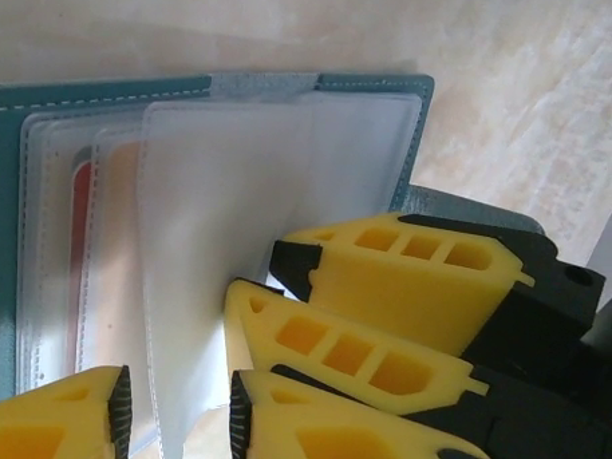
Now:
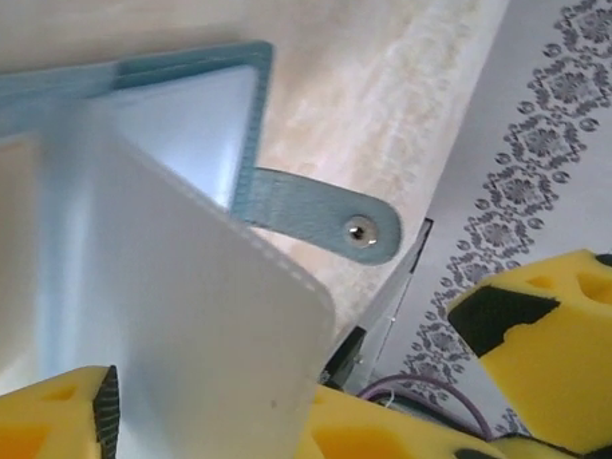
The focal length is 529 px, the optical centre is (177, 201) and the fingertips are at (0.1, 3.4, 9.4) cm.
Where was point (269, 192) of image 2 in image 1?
[419, 206]
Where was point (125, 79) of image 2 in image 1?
[324, 89]
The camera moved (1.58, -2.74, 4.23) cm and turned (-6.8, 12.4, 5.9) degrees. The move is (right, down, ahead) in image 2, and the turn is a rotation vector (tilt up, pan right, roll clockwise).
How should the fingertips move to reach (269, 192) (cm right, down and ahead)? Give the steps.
Match in image 1: (419, 206)
Lens distortion: small
With the camera's turn undone = (419, 206) rotated by (6.8, -12.4, -5.9) degrees = (289, 127)
Shift in y = 127 − 192 = -65 px
Pixels from centre = 127 − 201 = -74 px
Depth = (focal length × move down − pixels from centre × move ahead) / shift = (529 × (-2.74) − (-74) × 4.23) / (-65) = (-1449.46 − (-313.02)) / (-65) = -1136.44 / (-65) = 17.5 cm
Right of the camera = (x − centre x) × depth / focal length = (269 − 177) × 17.5 / 529 = 3.0 cm
Down from the camera = (y − centre y) × depth / focal length = (192 − 201) × 17.5 / 529 = -0.3 cm
Offset = (right, down, depth) − fingertips = (3.0, -0.3, 17.5) − (0.1, 3.4, 9.4) = (2.9, -3.7, 8.1) cm
Would the fingertips close on that exact spot? no
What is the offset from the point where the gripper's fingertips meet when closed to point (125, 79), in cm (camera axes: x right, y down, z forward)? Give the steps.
Match in image 1: (324, 89)
Lens distortion: small
With the camera's turn undone = (324, 89) rotated by (6.8, -12.4, -5.9) degrees = (193, 17)
Shift in x = 193 − 125 = 68 px
Pixels from centre = 193 − 177 = 16 px
Depth = (focal length × move right − pixels from centre × move ahead) / shift = (529 × 1.58 − 16 × 4.23) / 68 = (835.82 − 67.68) / 68 = 768.14 / 68 = 11.3 cm
Right of the camera = (x − centre x) × depth / focal length = (125 − 177) × 11.3 / 529 = -1.1 cm
Down from the camera = (y − centre y) × depth / focal length = (79 − 201) × 11.3 / 529 = -2.6 cm
Offset = (right, down, depth) − fingertips = (-1.1, -2.6, 11.3) − (0.1, 3.4, 9.4) = (-1.2, -6.0, 1.9) cm
Would the fingertips close on that exact spot? no
